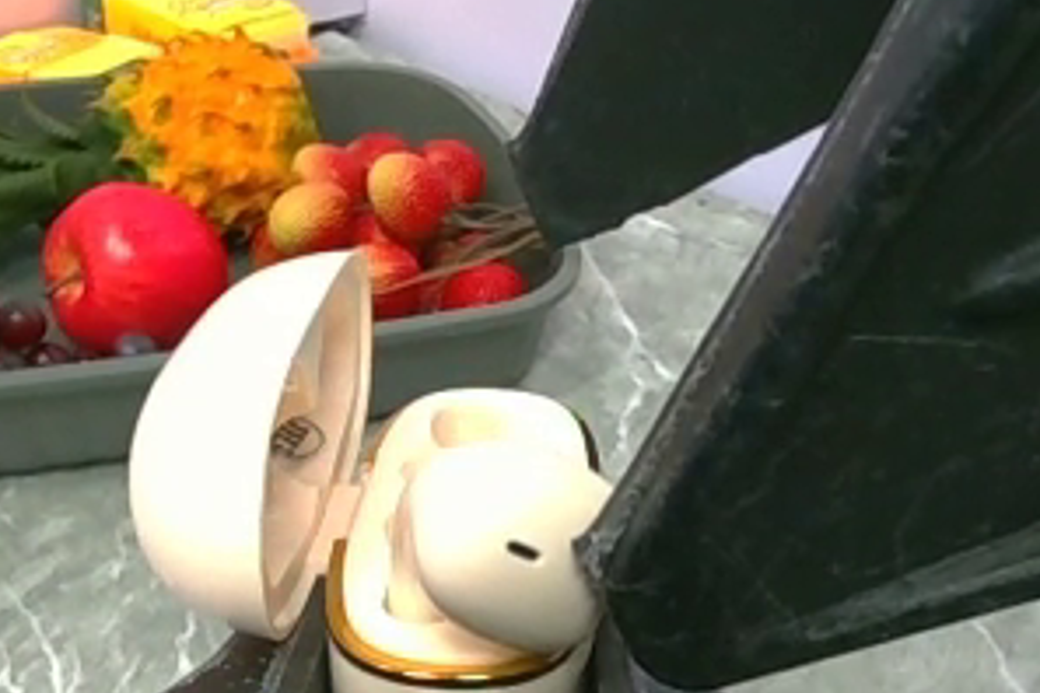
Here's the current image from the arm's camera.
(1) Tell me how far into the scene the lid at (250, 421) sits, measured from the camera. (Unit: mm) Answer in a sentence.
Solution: The range from the camera to the lid at (250, 421) is 106 mm.
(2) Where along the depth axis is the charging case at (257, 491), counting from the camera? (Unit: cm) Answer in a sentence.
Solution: From where the picture was taken, the charging case at (257, 491) is about 10.1 cm away.
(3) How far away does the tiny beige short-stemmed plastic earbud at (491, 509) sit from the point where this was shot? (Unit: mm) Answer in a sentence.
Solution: The tiny beige short-stemmed plastic earbud at (491, 509) appears at a camera distance of 101 mm.
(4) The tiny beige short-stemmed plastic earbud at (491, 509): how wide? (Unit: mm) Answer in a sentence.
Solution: A gripper closing on the tiny beige short-stemmed plastic earbud at (491, 509) needs an opening of about 13 mm.
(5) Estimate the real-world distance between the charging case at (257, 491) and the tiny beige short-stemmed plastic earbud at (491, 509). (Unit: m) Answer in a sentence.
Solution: From the charging case at (257, 491) to the tiny beige short-stemmed plastic earbud at (491, 509) it is 0.017 m.
